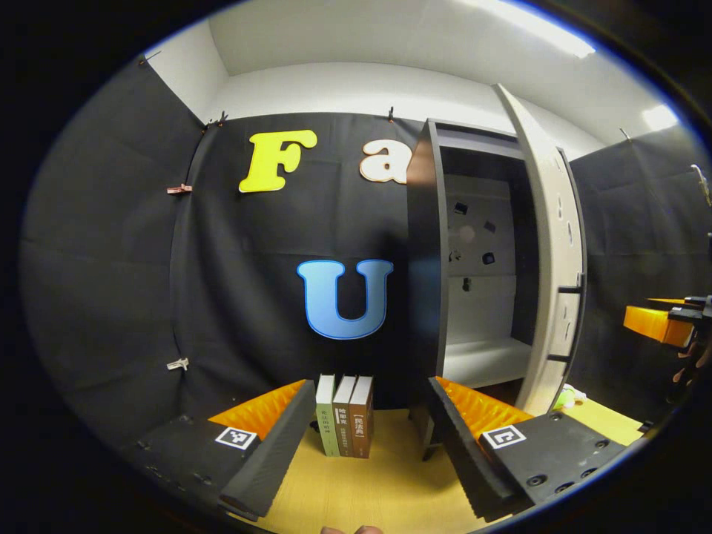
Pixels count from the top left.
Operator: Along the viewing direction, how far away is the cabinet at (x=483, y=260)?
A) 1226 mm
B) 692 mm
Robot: B) 692 mm
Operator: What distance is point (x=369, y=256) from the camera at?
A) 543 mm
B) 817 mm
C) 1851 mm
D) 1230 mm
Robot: B) 817 mm
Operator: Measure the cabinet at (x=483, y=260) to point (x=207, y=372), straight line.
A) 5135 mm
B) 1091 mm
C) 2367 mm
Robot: B) 1091 mm
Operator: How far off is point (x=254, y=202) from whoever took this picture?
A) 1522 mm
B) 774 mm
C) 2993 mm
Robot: B) 774 mm
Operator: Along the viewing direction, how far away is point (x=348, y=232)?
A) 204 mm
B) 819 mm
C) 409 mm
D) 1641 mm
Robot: B) 819 mm
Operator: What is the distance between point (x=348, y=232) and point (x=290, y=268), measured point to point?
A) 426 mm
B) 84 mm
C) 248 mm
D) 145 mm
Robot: C) 248 mm
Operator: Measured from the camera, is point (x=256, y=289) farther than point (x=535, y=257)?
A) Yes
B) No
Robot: A) Yes
